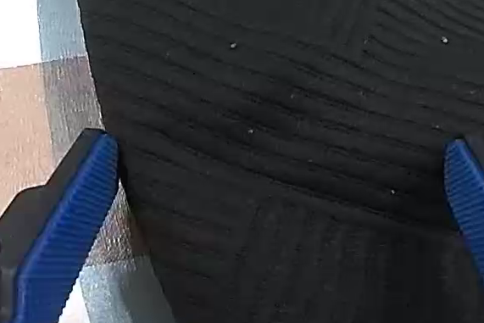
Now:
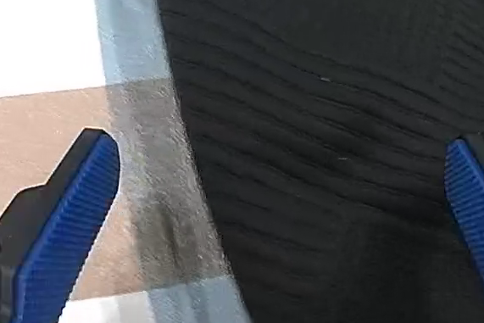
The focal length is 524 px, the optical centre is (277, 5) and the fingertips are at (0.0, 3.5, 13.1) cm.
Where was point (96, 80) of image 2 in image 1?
[33, 57]
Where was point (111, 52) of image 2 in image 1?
[48, 29]
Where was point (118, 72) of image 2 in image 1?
[54, 49]
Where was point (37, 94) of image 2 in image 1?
out of view
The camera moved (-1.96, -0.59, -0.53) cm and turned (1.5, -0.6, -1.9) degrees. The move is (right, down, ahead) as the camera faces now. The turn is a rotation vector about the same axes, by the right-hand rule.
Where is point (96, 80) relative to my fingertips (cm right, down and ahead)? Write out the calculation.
In image 1: (33, 57)
Lens distortion: too large to triangulate
Depth by eye ≈ 16.6 cm
Right of the camera ≈ -6.1 cm
Down from the camera ≈ 2.5 cm
From the fingertips = (right, down, depth) − fingertips = (-6.1, 2.5, 16.6) − (0.0, 3.5, 13.1) = (-6.1, -1.0, 3.5) cm
Would the fingertips close on that exact spot? no
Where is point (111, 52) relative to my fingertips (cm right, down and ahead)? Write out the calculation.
In image 1: (48, 29)
Lens distortion: too large to triangulate
Depth by eye ≈ 17.5 cm
Right of the camera ≈ -5.8 cm
Down from the camera ≈ 1.6 cm
From the fingertips = (right, down, depth) − fingertips = (-5.8, 1.6, 17.5) − (0.0, 3.5, 13.1) = (-5.8, -1.9, 4.4) cm
Would the fingertips close on that exact spot? no
